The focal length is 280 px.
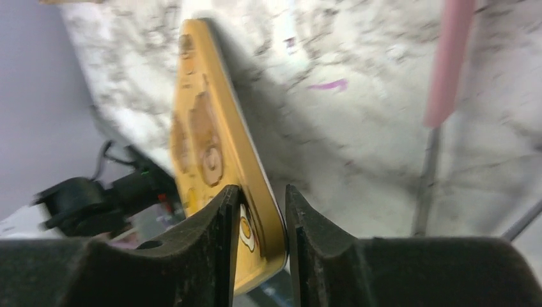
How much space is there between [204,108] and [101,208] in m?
0.28

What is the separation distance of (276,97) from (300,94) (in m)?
0.02

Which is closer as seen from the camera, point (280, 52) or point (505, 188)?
point (505, 188)

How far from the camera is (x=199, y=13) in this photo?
207 mm

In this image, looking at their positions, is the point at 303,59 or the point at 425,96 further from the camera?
the point at 303,59

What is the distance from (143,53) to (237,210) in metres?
0.26

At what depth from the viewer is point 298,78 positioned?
0.547 ft

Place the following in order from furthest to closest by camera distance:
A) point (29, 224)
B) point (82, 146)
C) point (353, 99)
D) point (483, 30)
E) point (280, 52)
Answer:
point (82, 146), point (29, 224), point (280, 52), point (353, 99), point (483, 30)

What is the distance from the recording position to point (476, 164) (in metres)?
0.12

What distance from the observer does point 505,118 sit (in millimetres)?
104

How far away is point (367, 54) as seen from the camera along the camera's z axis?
131 mm

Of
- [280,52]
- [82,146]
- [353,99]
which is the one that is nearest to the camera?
[353,99]

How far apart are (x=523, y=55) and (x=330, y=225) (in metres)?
0.09

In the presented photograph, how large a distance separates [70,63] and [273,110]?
1.848ft

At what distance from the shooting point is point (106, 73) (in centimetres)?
43.3

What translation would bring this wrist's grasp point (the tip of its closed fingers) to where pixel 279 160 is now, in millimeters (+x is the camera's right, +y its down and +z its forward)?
(11, -15, 61)

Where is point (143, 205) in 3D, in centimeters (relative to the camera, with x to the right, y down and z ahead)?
(-20.2, 7.9, 43.3)

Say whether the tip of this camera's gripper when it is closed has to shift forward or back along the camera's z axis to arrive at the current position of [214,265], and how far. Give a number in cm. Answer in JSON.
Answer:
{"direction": "back", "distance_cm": 7.0}

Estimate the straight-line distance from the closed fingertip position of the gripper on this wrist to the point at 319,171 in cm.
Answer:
5.2

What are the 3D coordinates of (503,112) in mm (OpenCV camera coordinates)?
(87, -16, 103)

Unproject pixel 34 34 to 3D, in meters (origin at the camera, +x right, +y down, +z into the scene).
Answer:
(-0.431, -0.219, 0.498)

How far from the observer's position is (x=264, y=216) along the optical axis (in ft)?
0.43

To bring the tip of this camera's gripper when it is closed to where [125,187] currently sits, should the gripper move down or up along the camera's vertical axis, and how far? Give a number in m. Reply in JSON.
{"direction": "down", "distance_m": 0.029}

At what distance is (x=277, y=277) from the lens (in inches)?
11.59

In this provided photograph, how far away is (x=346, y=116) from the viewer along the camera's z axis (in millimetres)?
153

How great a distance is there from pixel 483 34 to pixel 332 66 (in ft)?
0.21

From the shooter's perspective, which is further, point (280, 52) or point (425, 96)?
point (280, 52)
